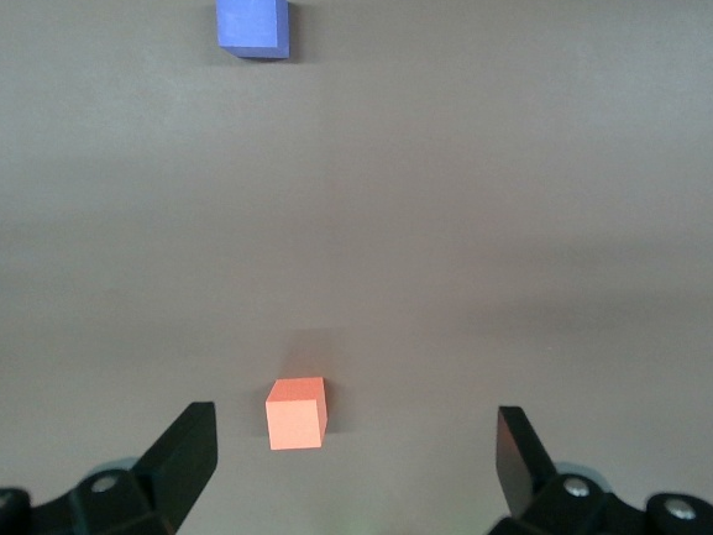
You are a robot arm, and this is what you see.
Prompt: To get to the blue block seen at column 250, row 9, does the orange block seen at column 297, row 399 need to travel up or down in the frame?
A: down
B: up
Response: B

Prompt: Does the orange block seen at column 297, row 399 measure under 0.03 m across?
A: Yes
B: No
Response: B

